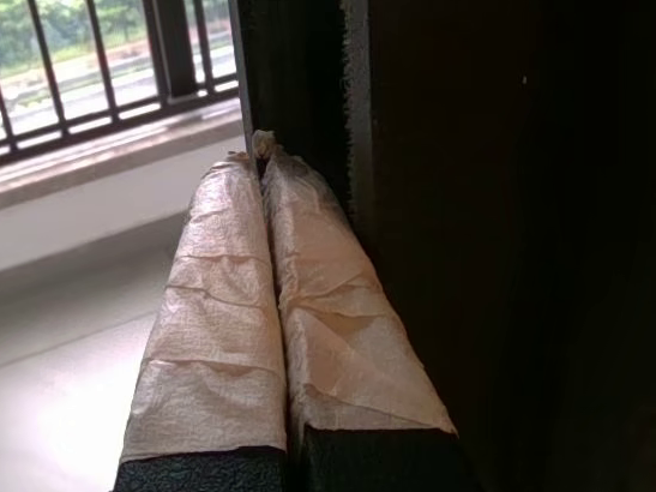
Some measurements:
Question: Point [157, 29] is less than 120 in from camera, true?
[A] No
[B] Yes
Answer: [B] Yes

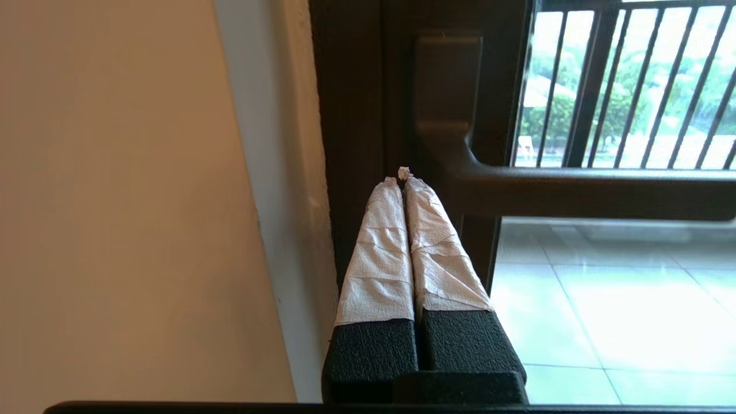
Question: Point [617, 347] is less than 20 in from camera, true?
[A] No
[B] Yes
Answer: [A] No

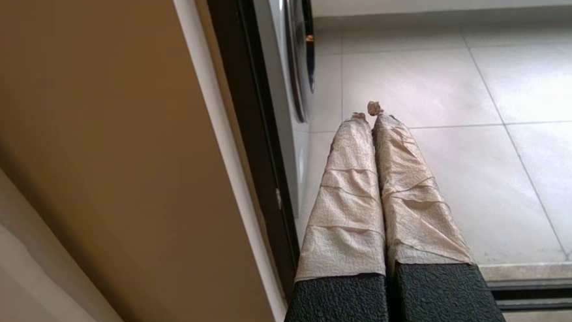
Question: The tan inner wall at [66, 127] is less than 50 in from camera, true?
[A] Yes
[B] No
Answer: [A] Yes

